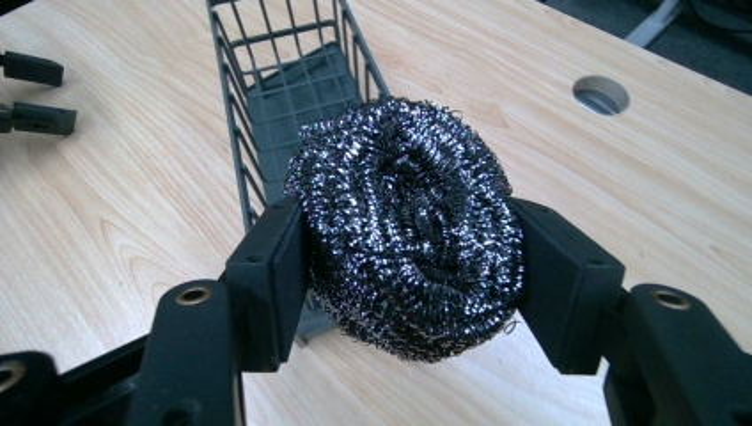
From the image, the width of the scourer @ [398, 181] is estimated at 4.8 centimetres.
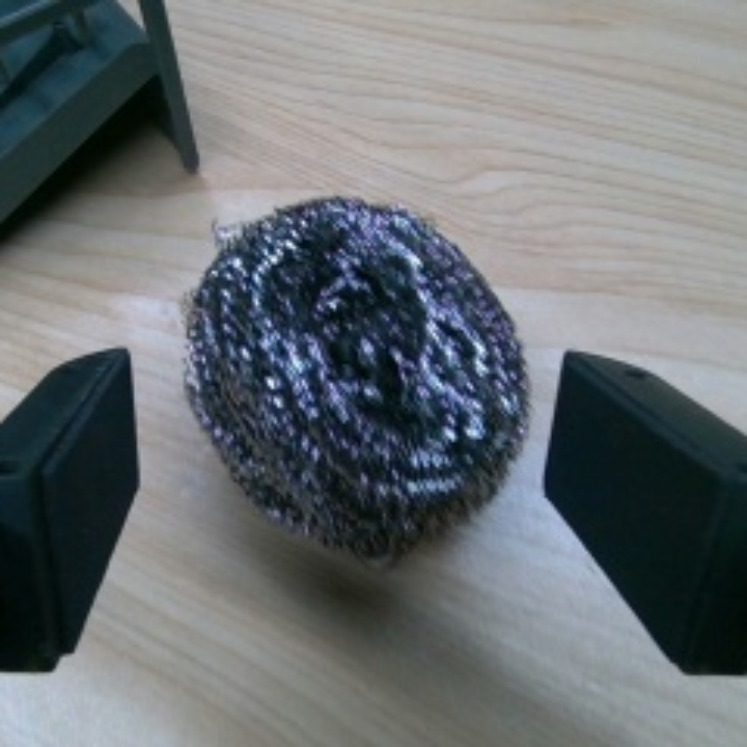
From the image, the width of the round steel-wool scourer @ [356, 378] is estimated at 5.8 centimetres.
